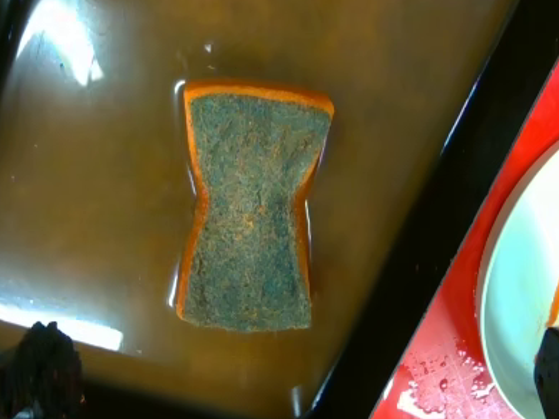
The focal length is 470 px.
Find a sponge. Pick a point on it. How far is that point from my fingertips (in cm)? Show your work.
Where the fingertips would meet: at (302, 354), depth ≈ 9.5 cm
Sponge: at (251, 210), depth ≈ 16.9 cm
Forward = object depth - fingertip depth = 16.9 - 9.5 = 7.4 cm
Right of the fingertips ≈ -1.9 cm
Down from the fingertips ≈ -2.6 cm
Straight-line distance = sqrt(forward^2 + right^2 + down^2) = sqrt(7.4^2 + (-1.9)^2 + (-2.6)^2) = 8.1 cm
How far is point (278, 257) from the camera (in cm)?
17.6
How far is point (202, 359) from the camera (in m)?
0.211
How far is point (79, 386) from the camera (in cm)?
9.8
